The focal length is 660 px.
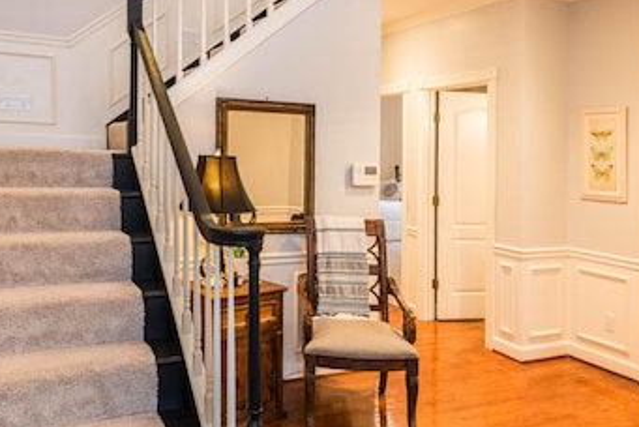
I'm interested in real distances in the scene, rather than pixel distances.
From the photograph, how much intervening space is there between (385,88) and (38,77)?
11.0ft

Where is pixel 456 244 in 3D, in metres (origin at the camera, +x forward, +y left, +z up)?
(6.52, -1.32, -0.31)

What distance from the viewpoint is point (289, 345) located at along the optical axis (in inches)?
171

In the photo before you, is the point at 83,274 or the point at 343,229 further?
the point at 343,229

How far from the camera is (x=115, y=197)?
10.6 ft

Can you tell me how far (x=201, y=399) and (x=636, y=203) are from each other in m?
3.50

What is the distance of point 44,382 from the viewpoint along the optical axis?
228 cm

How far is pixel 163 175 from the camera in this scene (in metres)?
2.96

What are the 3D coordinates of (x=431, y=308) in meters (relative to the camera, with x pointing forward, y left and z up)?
(6.43, -1.08, -0.93)

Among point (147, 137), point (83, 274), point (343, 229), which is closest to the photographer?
point (83, 274)

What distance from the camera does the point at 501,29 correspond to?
525 cm

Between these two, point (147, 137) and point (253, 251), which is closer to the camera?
point (253, 251)

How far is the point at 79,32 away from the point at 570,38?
11.7ft

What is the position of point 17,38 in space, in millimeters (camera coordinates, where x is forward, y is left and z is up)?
(4176, 1944, 1122)

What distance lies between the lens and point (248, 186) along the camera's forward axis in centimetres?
420

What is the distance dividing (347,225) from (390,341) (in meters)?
0.90

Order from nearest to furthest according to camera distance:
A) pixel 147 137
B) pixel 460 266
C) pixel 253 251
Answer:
pixel 253 251, pixel 147 137, pixel 460 266

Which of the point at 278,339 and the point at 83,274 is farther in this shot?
the point at 278,339

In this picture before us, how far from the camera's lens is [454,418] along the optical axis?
3.77m

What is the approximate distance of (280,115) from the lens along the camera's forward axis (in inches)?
167

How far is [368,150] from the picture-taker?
456 cm

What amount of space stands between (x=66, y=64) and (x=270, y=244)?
181cm

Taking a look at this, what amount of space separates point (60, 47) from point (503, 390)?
3685 mm
